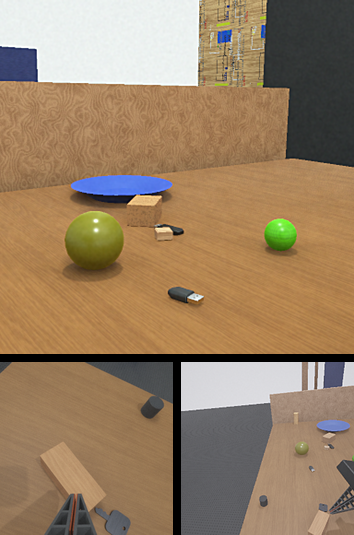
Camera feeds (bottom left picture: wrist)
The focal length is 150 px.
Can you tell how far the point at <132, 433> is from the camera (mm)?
237 mm
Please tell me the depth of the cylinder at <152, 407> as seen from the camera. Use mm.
237 mm
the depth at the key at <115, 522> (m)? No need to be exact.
0.17 m
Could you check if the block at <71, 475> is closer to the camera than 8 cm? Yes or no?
no
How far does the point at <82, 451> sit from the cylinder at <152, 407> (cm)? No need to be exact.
13 cm
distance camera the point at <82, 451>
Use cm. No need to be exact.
20 cm
